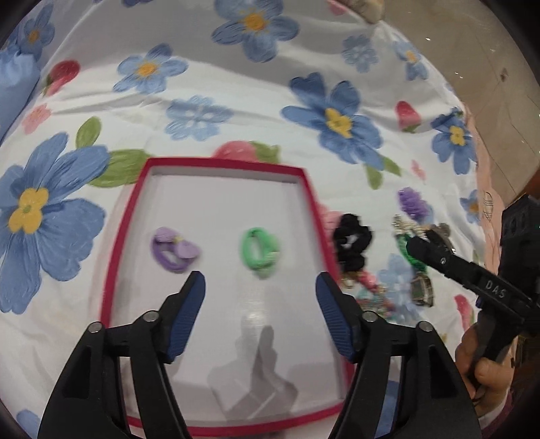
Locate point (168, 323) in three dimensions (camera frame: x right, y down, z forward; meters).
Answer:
(-0.036, 0.040, 0.069)

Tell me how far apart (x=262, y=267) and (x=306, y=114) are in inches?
13.46

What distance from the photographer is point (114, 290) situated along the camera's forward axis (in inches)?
5.83

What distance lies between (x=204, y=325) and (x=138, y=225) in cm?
12.6

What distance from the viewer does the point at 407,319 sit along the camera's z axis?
8.38 inches

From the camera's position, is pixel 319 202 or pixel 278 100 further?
pixel 278 100

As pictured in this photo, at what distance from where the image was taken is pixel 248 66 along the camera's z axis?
0.33 meters

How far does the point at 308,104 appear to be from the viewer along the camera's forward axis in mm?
397

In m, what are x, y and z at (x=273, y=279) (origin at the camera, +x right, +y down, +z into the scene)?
(0.013, 0.058, 0.205)

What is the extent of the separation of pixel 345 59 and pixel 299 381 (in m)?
0.60

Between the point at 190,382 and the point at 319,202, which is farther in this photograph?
the point at 319,202

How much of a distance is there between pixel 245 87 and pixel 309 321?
0.41 m

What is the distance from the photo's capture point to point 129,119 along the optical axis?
26.4 centimetres

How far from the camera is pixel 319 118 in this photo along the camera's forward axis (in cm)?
40.0

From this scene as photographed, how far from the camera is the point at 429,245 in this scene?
0.424ft

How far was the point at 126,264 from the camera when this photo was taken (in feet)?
0.56

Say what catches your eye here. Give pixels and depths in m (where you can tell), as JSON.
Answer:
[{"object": "red-rimmed white tray", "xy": [123, 236], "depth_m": 0.174}, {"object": "green hair tie", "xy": [259, 251]}, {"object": "purple hair tie", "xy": [173, 250]}]

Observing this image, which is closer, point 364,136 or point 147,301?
point 147,301
